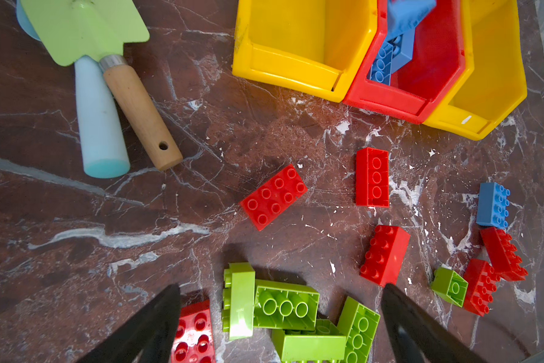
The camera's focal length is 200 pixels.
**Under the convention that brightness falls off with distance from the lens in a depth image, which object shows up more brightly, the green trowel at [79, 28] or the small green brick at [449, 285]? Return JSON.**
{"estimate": "the green trowel"}

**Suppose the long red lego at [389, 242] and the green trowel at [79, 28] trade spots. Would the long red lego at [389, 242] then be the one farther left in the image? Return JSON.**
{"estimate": "yes"}

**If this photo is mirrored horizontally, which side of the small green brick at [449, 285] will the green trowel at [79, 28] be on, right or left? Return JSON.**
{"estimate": "right"}

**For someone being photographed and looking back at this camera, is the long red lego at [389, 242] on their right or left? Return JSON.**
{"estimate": "left"}

